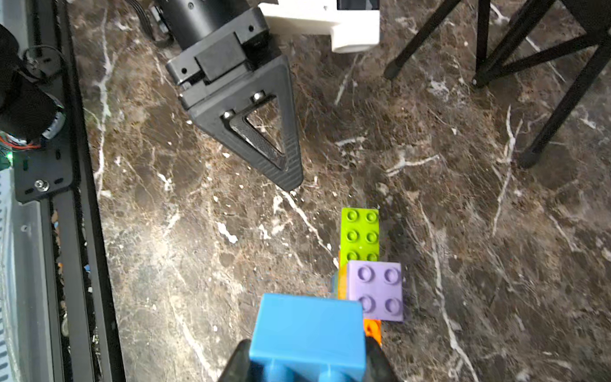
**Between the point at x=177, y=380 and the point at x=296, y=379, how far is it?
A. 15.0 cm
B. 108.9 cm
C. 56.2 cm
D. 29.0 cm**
D.

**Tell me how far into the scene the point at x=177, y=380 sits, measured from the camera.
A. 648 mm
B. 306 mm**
B.

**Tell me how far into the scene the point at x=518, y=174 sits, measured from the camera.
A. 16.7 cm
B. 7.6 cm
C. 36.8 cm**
C.

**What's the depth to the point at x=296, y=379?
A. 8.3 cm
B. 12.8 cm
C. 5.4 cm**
A.

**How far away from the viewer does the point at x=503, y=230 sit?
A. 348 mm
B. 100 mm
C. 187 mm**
A.

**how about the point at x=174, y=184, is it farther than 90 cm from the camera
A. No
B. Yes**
A.

